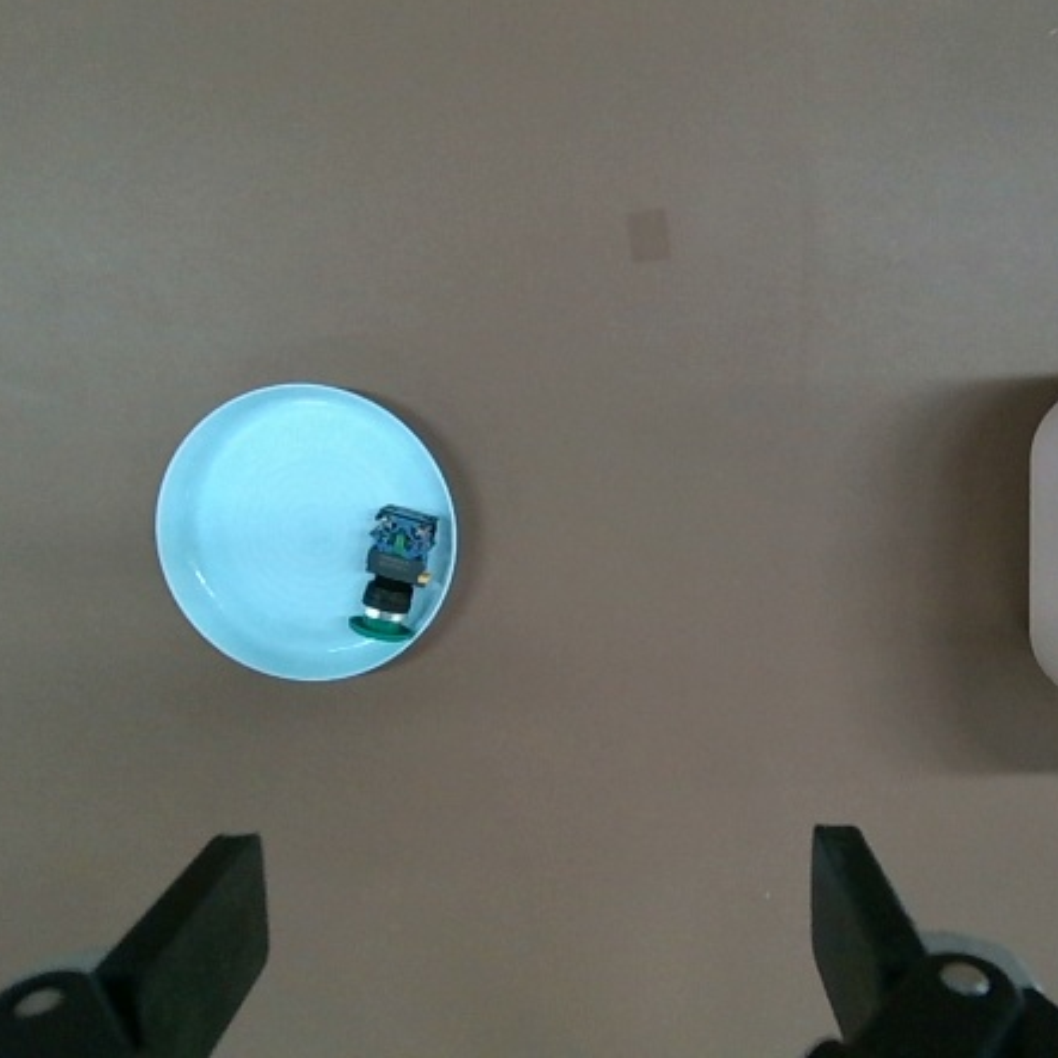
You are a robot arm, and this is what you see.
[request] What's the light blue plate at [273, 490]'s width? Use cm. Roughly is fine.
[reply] Probably around 18cm.
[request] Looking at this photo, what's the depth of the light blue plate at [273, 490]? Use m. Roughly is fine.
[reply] I'd say 0.57m.
